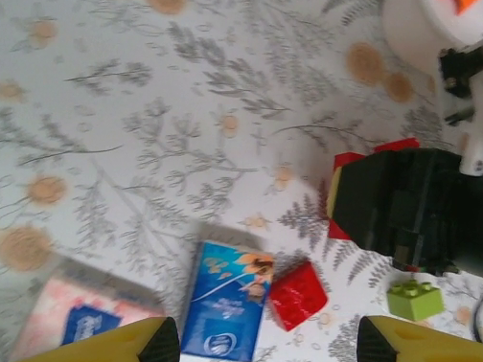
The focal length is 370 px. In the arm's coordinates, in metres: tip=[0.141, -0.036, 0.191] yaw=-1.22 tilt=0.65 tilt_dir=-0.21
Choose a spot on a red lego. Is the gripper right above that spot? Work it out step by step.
Red lego: pixel (297, 296)
Going straight down, the gripper lands at: (171, 267)
Error right in the image ≈ 0.088 m
Error up in the image ≈ -0.024 m
Image right, in the arm's axes = (cos(yaw), sin(yaw)) = (cos(-1.22), sin(-1.22)) = (0.344, -0.939)
Image up, in the arm's axes = (-sin(yaw), cos(yaw)) = (0.939, 0.344)
Move = error right · image right + error up · image up = 0.088 · (0.344, -0.939) + (-0.024) · (0.939, 0.344) = (0.008, -0.091) m
Goal = tip + move = (0.141, -0.036) + (0.008, -0.091) = (0.149, -0.127) m
Distance to move = √(0.008² + (-0.091)²) = 0.091 m
Lined up (within 0.02 m)? 0.091 ≥ 0.02, so no
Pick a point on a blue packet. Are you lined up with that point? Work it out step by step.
Blue packet: pixel (233, 277)
Going straight down, the gripper lands at: (171, 267)
Error right in the image ≈ 0.037 m
Error up in the image ≈ -0.005 m
Image right, in the arm's axes = (cos(yaw), sin(yaw)) = (cos(-1.22), sin(-1.22)) = (0.344, -0.939)
Image up, in the arm's axes = (-sin(yaw), cos(yaw)) = (0.939, 0.344)
Move = error right · image right + error up · image up = 0.037 · (0.344, -0.939) + (-0.005) · (0.939, 0.344) = (0.008, -0.036) m
Goal = tip + move = (0.141, -0.036) + (0.008, -0.036) = (0.149, -0.072) m
Distance to move = √(0.008² + (-0.036)²) = 0.037 m
Lined up (within 0.02 m)? 0.037 ≥ 0.02, so no
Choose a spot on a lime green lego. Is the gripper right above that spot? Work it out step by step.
Lime green lego: pixel (414, 301)
Going straight down, the gripper lands at: (171, 267)
Error right in the image ≈ 0.185 m
Error up in the image ≈ -0.034 m
Image right, in the arm's axes = (cos(yaw), sin(yaw)) = (cos(-1.22), sin(-1.22)) = (0.344, -0.939)
Image up, in the arm's axes = (-sin(yaw), cos(yaw)) = (0.939, 0.344)
Move = error right · image right + error up · image up = 0.185 · (0.344, -0.939) + (-0.034) · (0.939, 0.344) = (0.032, -0.185) m
Goal = tip + move = (0.141, -0.036) + (0.032, -0.185) = (0.173, -0.221) m
Distance to move = √(0.032² + (-0.185)²) = 0.188 m
Lined up (within 0.02 m)? 0.188 ≥ 0.02, so no
